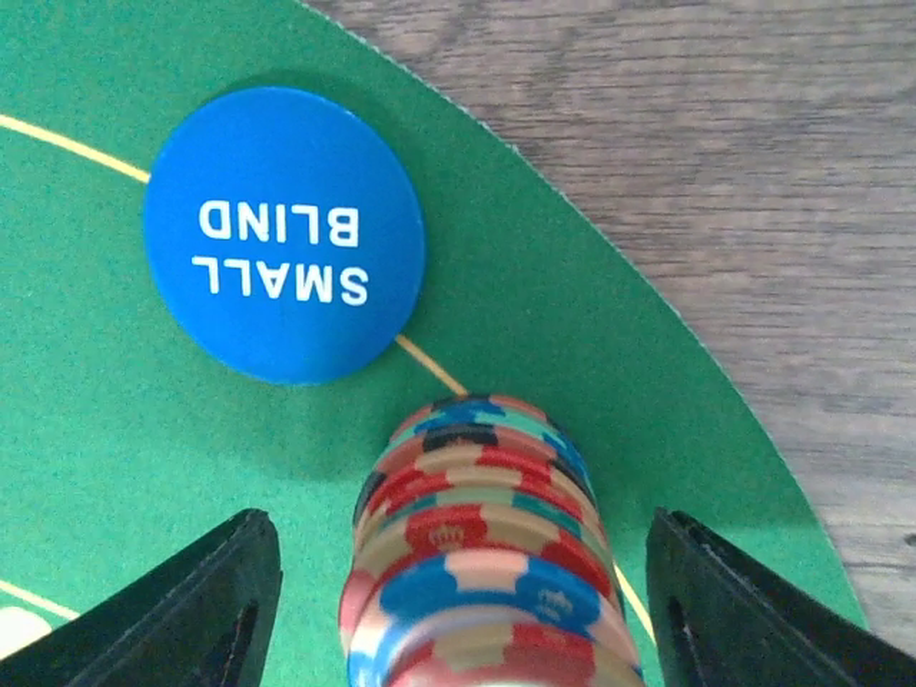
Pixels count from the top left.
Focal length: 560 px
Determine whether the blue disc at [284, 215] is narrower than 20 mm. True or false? False
